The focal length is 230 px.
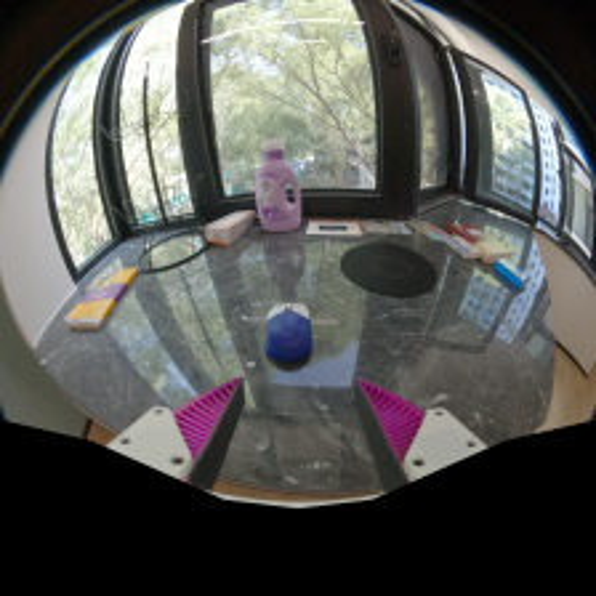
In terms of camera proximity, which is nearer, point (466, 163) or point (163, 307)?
point (163, 307)

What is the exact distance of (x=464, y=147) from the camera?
831 millimetres

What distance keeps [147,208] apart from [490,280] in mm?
1219

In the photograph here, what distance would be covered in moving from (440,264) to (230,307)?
47.1 cm

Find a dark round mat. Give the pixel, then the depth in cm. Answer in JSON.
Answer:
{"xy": [389, 267], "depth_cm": 46.9}

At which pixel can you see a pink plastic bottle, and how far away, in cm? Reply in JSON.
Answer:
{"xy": [278, 187], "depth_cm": 57.4}

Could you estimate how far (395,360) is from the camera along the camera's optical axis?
0.286 m

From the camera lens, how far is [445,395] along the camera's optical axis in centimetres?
22.9

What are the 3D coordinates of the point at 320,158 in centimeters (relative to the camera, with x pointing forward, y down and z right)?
(65.0, -44.5, 7.1)

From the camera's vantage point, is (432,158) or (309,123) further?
(432,158)

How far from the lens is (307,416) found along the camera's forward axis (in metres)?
0.235

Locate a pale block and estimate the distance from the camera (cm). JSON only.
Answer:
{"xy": [230, 230], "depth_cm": 60.4}

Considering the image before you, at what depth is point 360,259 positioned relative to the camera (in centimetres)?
50.2

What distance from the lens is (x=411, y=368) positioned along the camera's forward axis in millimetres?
271

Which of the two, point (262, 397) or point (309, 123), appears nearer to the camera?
point (262, 397)

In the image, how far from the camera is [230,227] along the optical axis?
59.8 centimetres

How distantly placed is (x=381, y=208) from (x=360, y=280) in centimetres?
38.2

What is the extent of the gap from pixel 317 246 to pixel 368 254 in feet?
0.415

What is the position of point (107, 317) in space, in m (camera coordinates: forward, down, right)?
(0.392, 0.047, -0.434)

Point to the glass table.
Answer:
[187, 307]

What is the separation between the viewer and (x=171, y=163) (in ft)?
2.145
